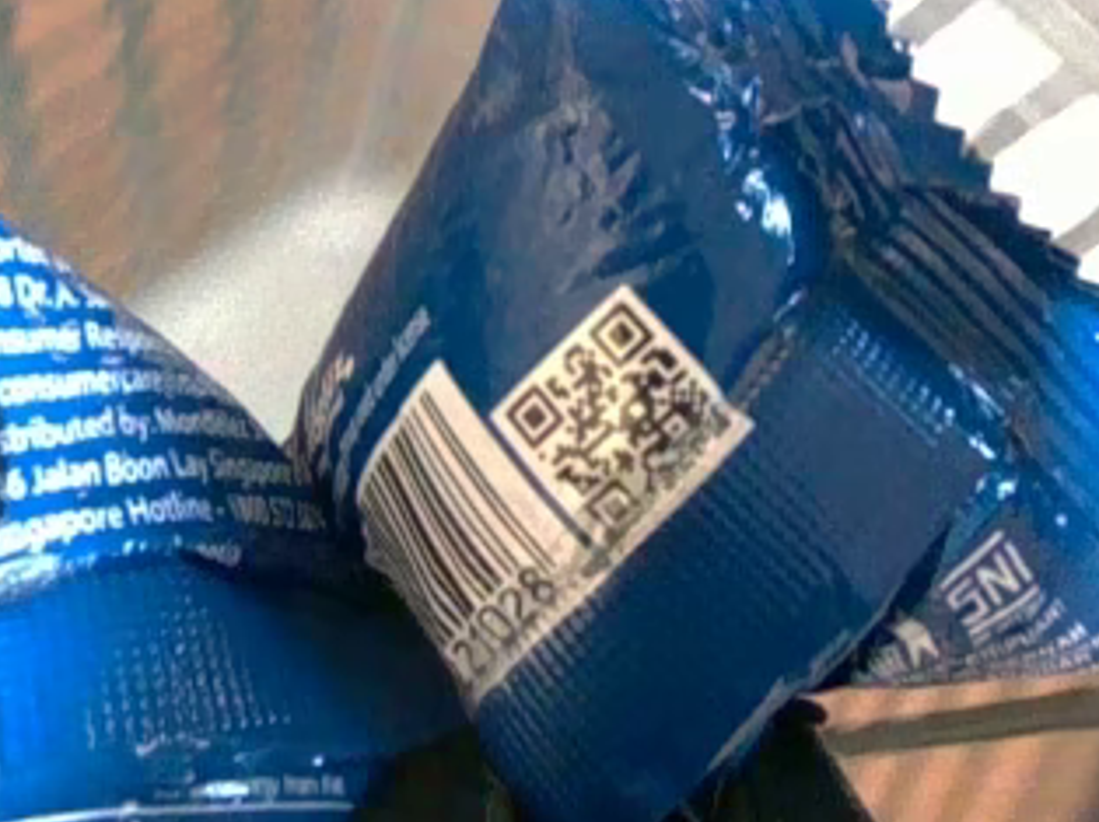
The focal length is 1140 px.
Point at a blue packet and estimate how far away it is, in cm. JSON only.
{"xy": [750, 442], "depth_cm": 7.1}
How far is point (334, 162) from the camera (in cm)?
42.9
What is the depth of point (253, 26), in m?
0.328
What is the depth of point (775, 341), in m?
0.071
